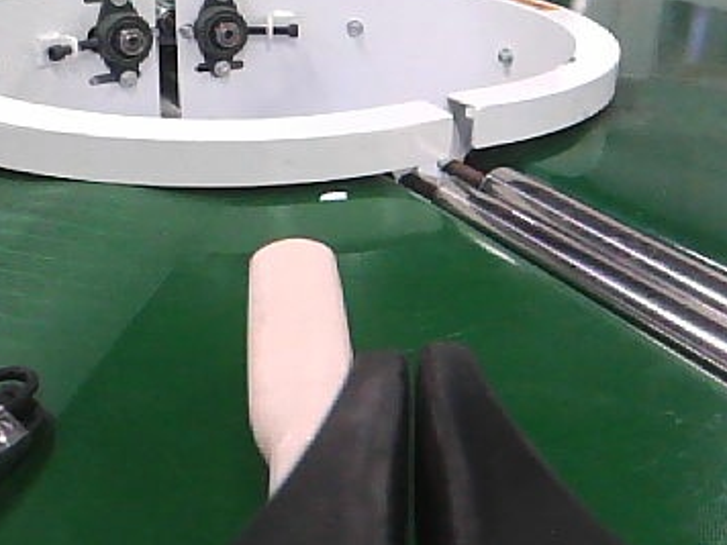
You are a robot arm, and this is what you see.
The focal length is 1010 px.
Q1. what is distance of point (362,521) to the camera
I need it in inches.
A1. 3.3 inches

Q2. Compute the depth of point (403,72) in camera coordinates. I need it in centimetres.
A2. 112.6 centimetres

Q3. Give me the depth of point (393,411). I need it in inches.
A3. 4.1 inches

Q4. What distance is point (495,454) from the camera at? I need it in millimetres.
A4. 95 millimetres

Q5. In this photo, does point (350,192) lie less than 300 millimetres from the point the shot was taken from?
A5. no

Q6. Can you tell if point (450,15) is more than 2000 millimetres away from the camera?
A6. no

